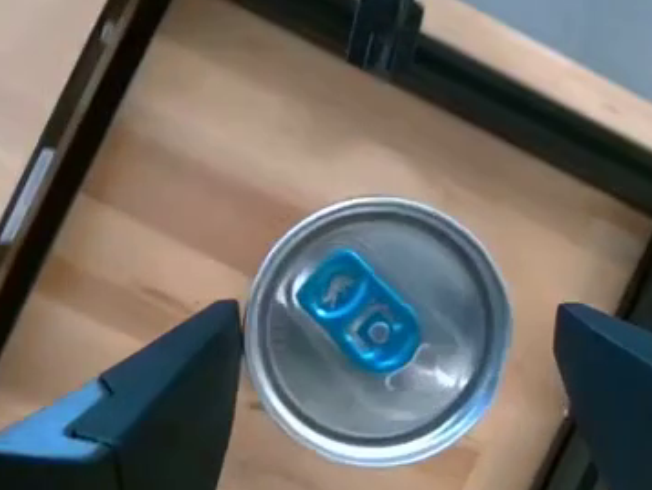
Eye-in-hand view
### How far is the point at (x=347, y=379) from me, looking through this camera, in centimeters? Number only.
12.2

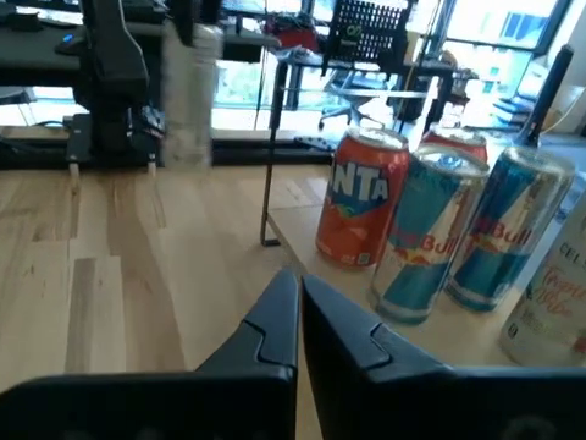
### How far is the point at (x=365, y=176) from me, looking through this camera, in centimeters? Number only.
32.5

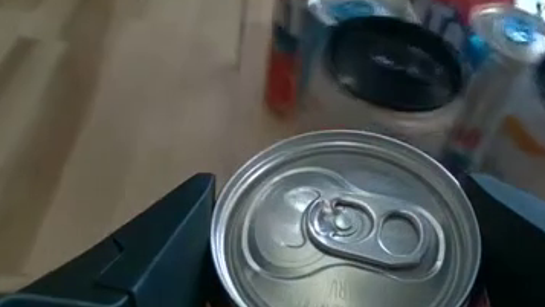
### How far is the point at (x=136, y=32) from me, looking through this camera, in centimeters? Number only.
49.2

